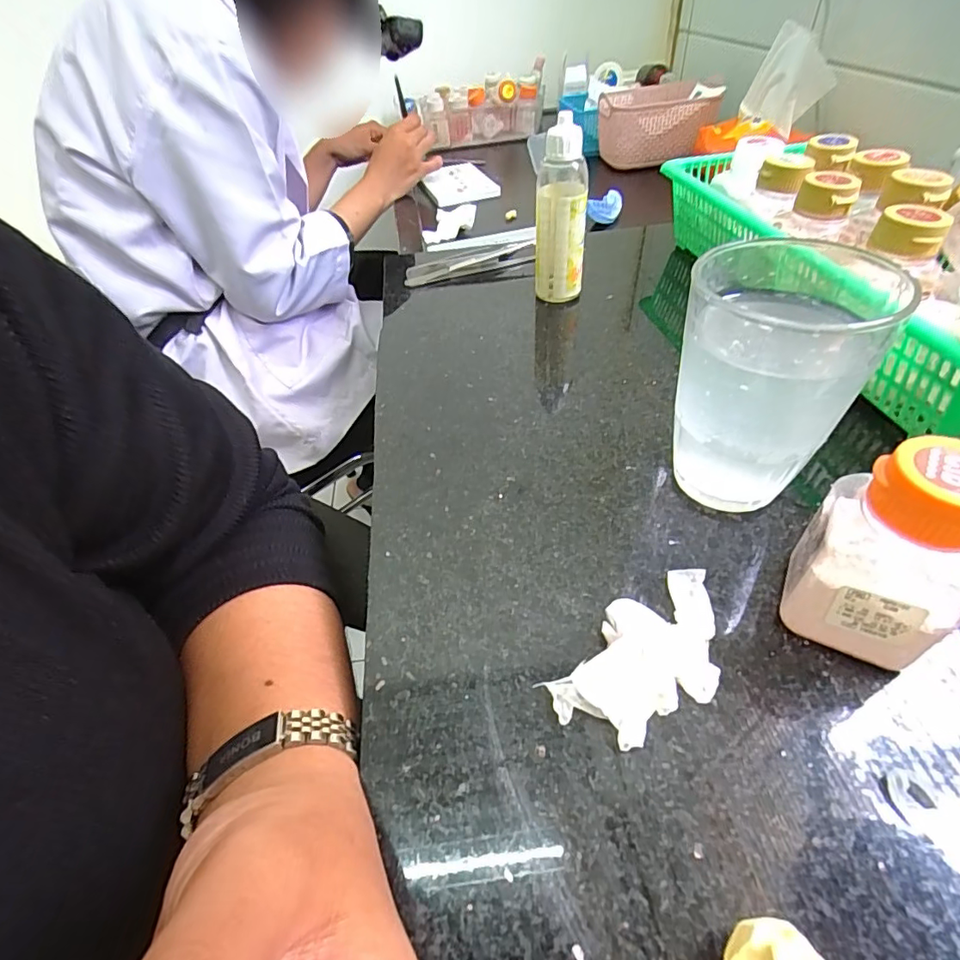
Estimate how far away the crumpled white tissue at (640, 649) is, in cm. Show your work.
Edge pixels: (557, 720), (714, 617)
Actual size ~ 6.5 cm
Size in pixels = sqrt((714 - 557)**2 + (720 - 617)**2) = 188 px
Focal length ~ 520 px
Depth = focal length * actual size / size in pixels = 520 * 6.5 / 188 = 18.0 cm
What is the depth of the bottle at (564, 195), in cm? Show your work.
Edge pixels: (567, 110), (556, 303)
Actual size ~ 12.5 cm
Size in pixels = sqrt((567 - 556)**2 + (303 - 110)**2) = 193 px
Depth = focal length * actual size / size in pixels = 520 * 12.5 / 193 = 33.7 cm
